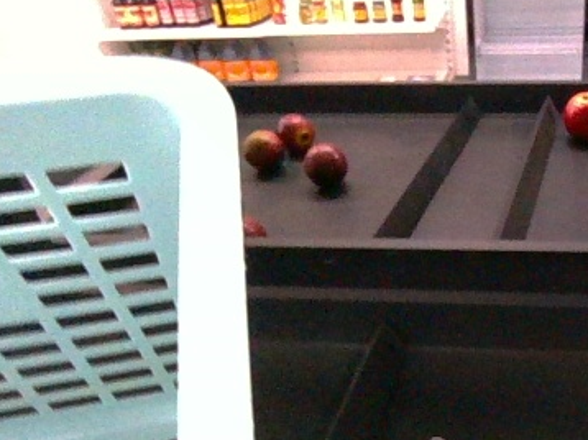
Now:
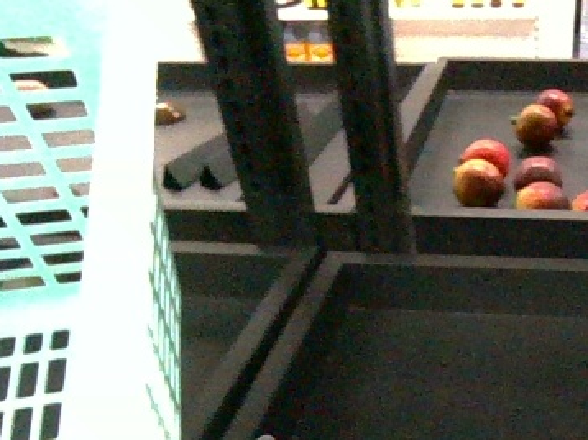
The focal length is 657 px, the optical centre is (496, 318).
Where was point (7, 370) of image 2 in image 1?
out of view
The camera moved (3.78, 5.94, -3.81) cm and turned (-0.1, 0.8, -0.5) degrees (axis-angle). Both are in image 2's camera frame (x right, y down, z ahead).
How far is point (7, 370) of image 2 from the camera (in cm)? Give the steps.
Same point in image 1: out of view, so can't triangulate
Depth ≈ 36.6 cm
